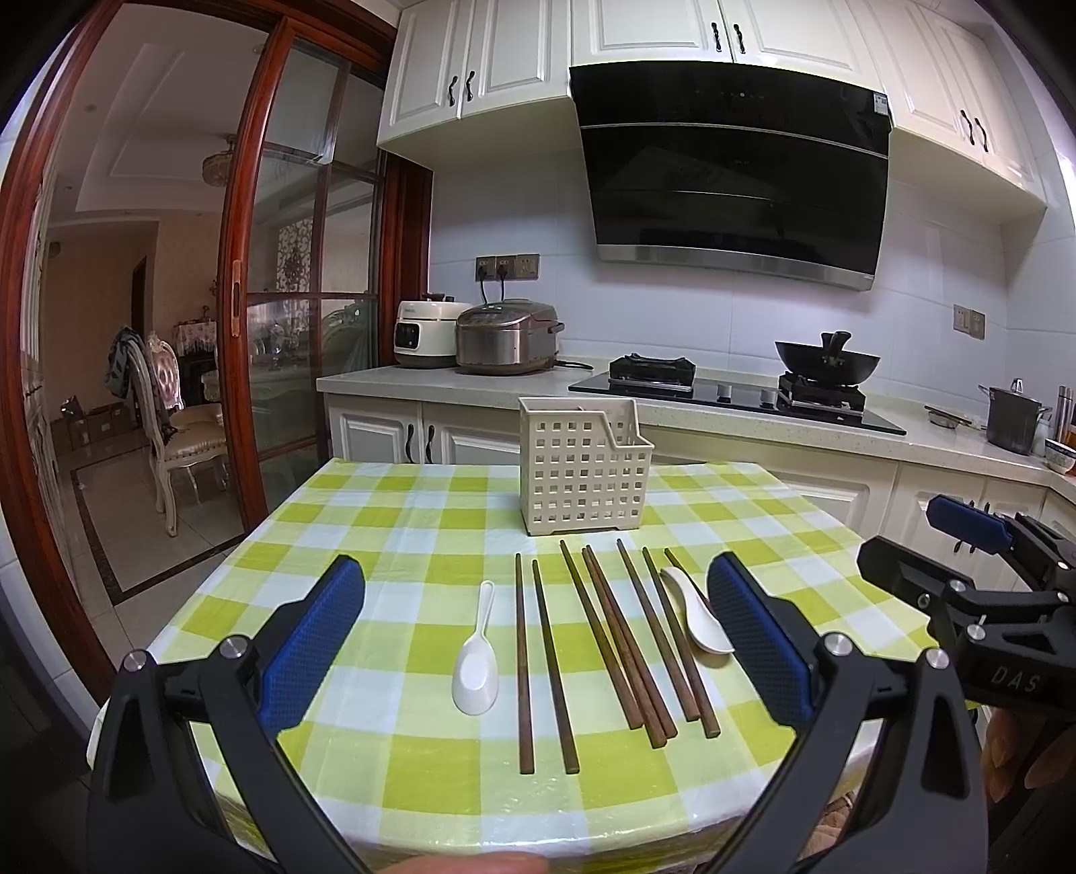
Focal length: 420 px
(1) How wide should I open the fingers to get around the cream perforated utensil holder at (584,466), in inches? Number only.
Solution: 5.9
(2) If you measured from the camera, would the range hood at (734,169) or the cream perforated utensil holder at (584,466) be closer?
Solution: cream perforated utensil holder
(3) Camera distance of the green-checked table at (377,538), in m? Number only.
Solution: 0.449
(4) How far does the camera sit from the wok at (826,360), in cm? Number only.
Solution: 78.1
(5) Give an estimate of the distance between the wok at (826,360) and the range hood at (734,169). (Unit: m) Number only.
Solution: 0.583
